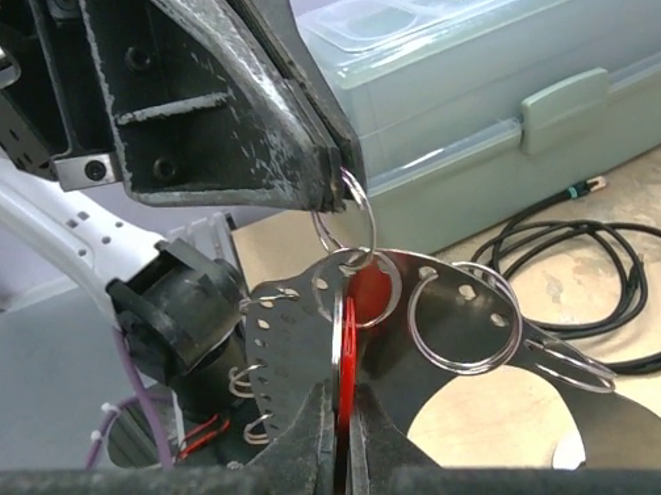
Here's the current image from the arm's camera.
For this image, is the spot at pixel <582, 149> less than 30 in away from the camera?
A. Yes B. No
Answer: A. Yes
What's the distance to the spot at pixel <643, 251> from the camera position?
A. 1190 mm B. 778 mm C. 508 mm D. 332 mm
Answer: C. 508 mm
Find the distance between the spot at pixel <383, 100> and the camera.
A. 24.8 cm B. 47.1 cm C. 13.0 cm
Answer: B. 47.1 cm
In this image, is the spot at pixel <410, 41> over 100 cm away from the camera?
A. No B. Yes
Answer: A. No
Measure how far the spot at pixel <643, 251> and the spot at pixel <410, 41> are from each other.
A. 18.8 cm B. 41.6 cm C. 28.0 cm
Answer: C. 28.0 cm
